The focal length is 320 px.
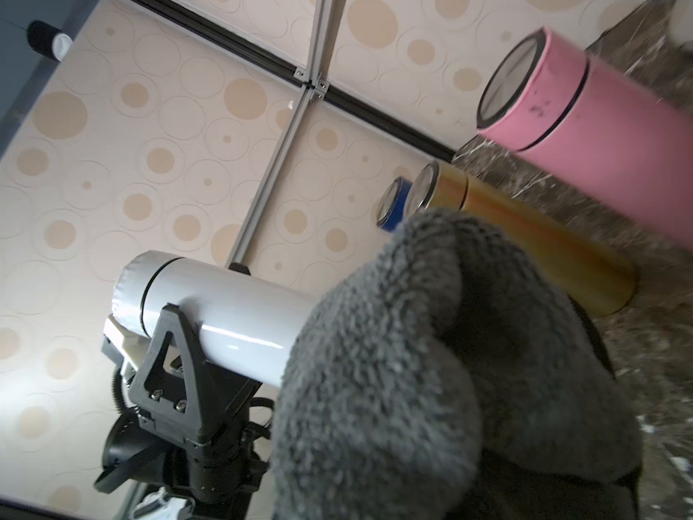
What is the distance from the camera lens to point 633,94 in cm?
19.1

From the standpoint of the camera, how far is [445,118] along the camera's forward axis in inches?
30.98

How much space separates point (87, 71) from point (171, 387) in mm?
832

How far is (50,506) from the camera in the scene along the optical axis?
61.1cm

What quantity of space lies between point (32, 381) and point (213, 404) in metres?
0.688

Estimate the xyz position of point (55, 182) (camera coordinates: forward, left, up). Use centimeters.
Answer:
(66.7, 62.9, 15.6)

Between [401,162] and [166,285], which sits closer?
[166,285]

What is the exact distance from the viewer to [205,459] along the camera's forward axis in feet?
0.873

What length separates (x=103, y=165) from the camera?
2.276 ft

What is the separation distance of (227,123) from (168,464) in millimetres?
695

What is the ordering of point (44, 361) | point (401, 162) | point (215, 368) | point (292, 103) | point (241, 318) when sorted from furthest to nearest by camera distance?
point (401, 162) > point (292, 103) > point (44, 361) > point (215, 368) > point (241, 318)

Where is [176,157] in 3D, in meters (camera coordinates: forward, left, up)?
(0.733, 0.399, 0.225)

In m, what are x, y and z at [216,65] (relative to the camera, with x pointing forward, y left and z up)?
(0.777, 0.323, 0.450)

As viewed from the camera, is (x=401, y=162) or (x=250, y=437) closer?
(x=250, y=437)

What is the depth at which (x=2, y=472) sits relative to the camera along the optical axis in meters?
0.599

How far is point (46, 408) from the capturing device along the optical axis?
62.3cm

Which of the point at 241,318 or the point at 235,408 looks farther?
the point at 235,408

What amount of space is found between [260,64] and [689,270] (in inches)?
32.93

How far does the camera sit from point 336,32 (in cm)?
66.3

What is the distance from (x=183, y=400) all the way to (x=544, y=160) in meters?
0.285

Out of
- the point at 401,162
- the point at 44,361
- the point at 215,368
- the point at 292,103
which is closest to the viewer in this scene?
the point at 215,368

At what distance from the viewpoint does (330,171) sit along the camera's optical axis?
82.0cm

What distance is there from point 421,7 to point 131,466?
28.63 inches
